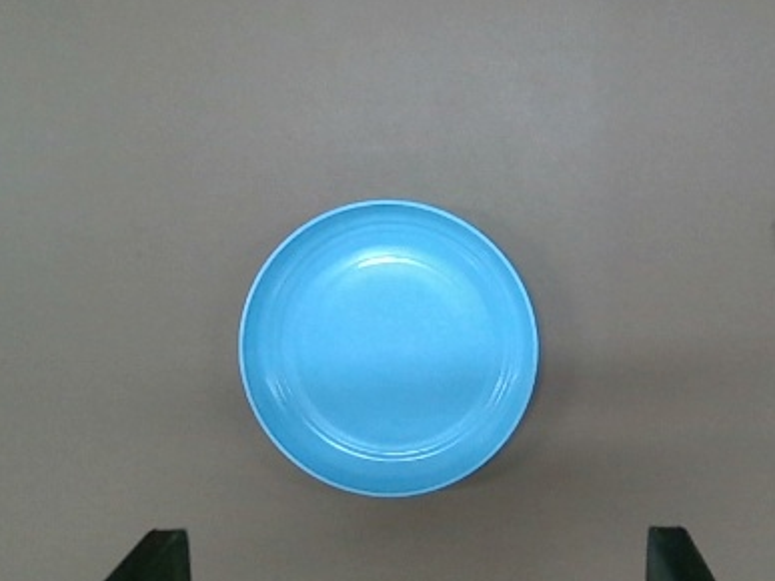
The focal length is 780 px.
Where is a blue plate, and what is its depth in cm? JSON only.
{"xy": [389, 333], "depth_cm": 53.0}
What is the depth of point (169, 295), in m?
0.54
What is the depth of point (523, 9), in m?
0.53
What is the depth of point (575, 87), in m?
0.53
